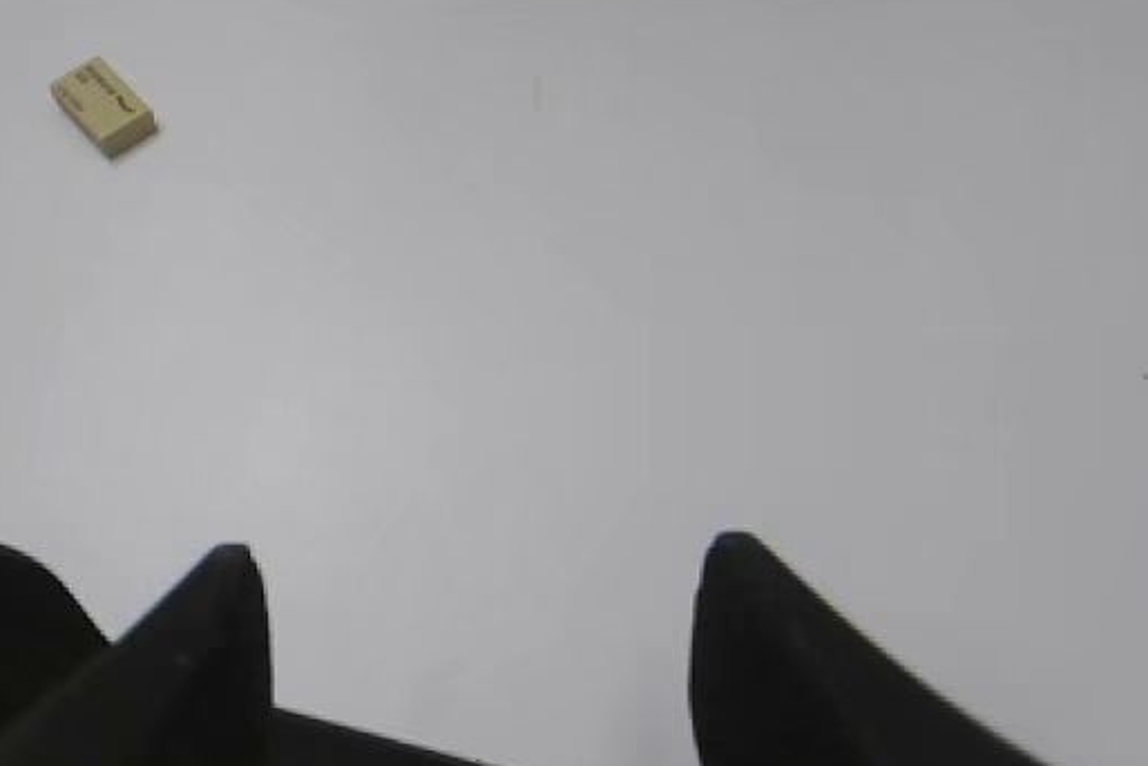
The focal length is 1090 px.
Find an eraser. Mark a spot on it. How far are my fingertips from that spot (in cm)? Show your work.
Where the fingertips would meet: pixel (487, 622), depth ≈ 12.1 cm
Eraser: pixel (94, 97), depth ≈ 38.0 cm
Ahead = object depth - fingertip depth = 38.0 - 12.1 = 25.9 cm
Right of the fingertips ≈ -13.8 cm
Down from the fingertips ≈ -12.7 cm
Total distance = √(ahead² + right² + down²) = √(25.9² + (-13.8)² + (-12.7)²) = 32.0 cm
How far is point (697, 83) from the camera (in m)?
0.40
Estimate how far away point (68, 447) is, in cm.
33.7
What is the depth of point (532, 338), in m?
0.36
